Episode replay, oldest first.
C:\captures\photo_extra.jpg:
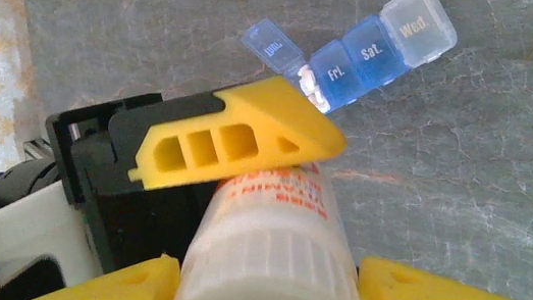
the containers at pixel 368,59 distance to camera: 243 millimetres
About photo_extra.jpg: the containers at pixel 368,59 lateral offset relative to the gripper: Right by 59 millimetres
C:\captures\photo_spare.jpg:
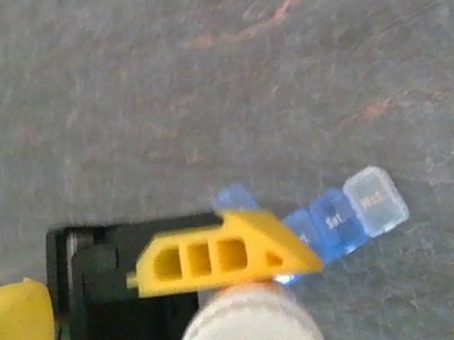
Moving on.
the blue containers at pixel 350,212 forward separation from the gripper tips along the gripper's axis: 213 millimetres
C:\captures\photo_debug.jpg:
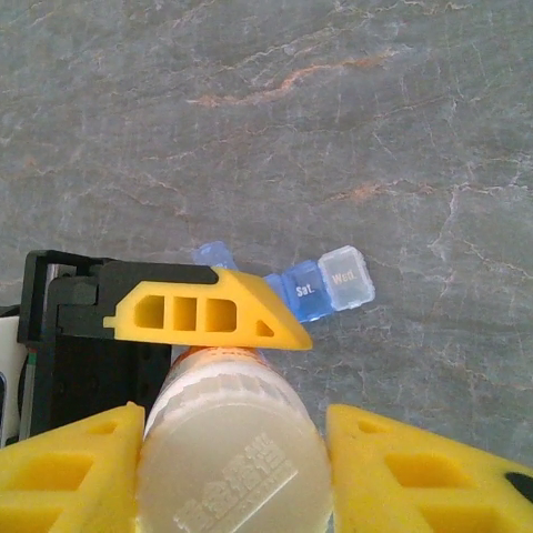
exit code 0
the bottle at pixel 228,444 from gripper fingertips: 8 millimetres
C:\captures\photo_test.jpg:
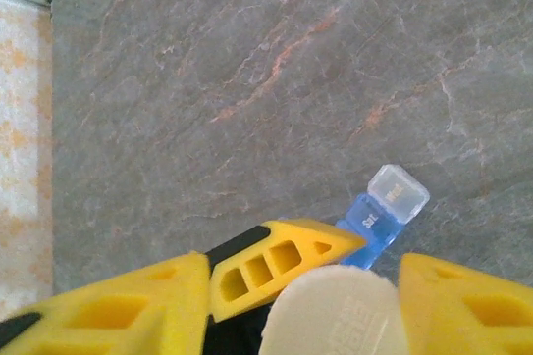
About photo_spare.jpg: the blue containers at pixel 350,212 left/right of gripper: Right
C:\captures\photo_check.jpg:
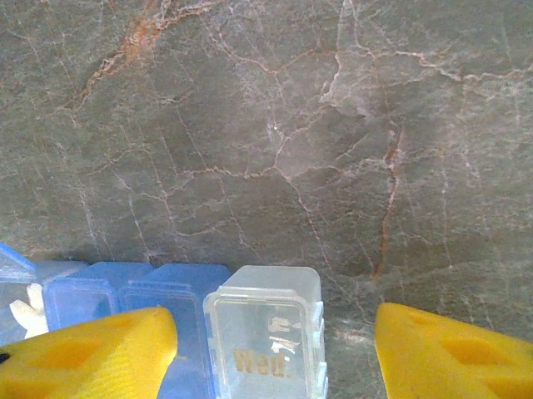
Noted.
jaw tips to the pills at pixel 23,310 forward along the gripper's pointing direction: 14 millimetres
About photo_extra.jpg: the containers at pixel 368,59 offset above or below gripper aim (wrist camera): Up by 3 millimetres
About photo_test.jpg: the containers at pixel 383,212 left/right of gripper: Right
